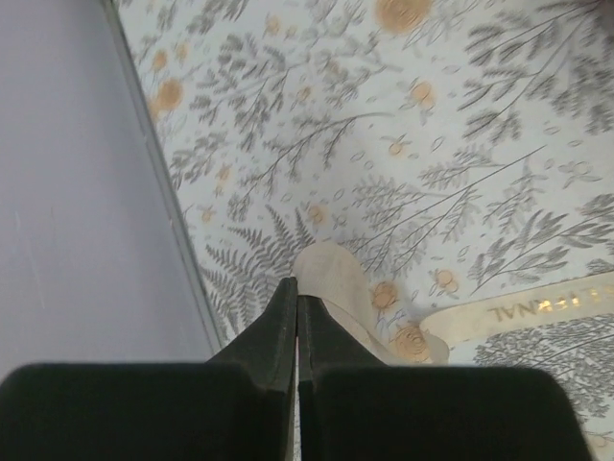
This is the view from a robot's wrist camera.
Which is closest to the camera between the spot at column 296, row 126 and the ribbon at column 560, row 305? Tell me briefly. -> The ribbon at column 560, row 305 is closer to the camera.
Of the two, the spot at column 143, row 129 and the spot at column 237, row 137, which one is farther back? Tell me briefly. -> That would be the spot at column 143, row 129.
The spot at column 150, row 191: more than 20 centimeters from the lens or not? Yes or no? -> yes
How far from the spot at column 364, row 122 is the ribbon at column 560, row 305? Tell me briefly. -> It's about 18 centimeters.
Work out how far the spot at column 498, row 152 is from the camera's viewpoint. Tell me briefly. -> Depth: 27 centimeters.
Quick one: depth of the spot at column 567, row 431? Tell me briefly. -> I'd estimate 3 centimeters.
